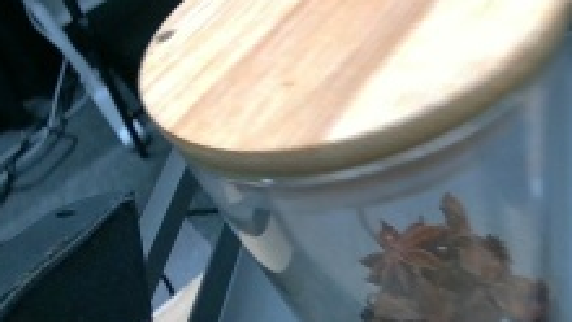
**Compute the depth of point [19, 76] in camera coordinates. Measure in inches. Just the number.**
88.0

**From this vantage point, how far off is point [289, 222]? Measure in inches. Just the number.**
3.4

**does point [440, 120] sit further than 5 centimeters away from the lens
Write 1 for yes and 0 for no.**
1

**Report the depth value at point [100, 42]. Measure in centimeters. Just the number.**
128.0

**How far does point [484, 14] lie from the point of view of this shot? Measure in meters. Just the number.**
0.079

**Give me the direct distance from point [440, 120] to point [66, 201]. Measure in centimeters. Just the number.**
187.6

